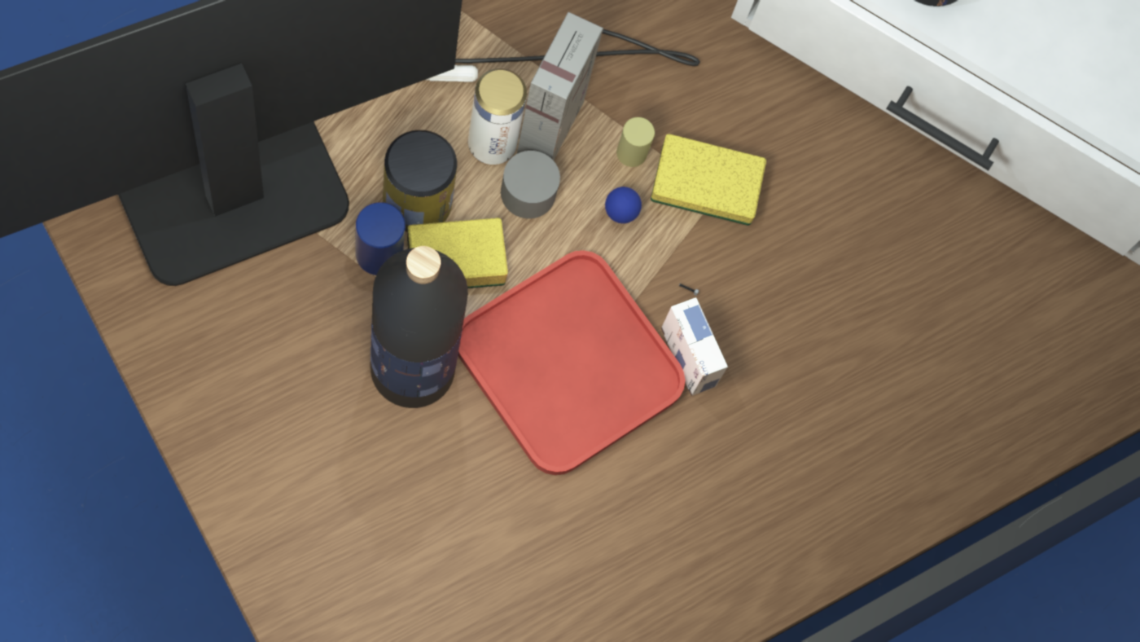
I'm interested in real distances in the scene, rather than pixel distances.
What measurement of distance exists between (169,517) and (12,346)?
1.043 ft

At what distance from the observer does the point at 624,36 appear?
216.6 cm

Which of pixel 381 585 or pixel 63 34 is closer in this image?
pixel 381 585

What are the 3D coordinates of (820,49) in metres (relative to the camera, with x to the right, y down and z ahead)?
(0.273, -0.296, 2.124)

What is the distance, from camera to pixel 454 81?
2.123 meters

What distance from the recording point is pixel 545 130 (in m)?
2.027

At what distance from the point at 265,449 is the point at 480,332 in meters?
0.252

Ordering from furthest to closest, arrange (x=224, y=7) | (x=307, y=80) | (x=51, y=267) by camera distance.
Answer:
(x=51, y=267) → (x=307, y=80) → (x=224, y=7)

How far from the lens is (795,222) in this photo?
6.965 ft

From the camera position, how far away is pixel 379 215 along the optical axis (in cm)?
198.2

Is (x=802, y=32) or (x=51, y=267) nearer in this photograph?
(x=802, y=32)

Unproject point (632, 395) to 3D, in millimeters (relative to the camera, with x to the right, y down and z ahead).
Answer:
(65, 78, 2033)

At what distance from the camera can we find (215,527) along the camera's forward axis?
1947mm

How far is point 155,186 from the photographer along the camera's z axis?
6.707 ft

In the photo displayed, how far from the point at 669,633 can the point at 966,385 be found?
16.63 inches

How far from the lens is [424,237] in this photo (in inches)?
79.93

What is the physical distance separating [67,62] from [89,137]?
0.508ft
